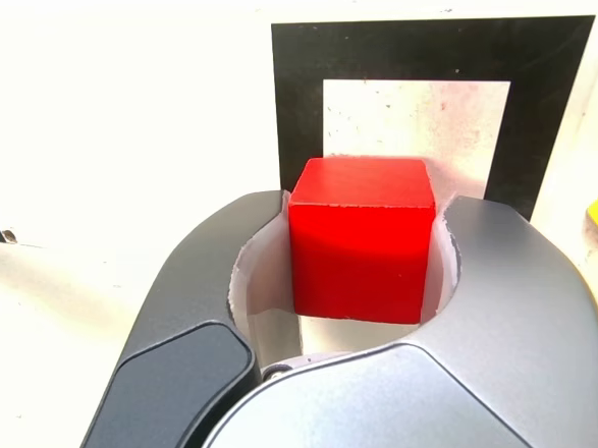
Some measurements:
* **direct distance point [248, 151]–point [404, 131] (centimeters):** 6.2
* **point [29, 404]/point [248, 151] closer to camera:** point [248, 151]
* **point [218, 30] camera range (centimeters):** 14.2
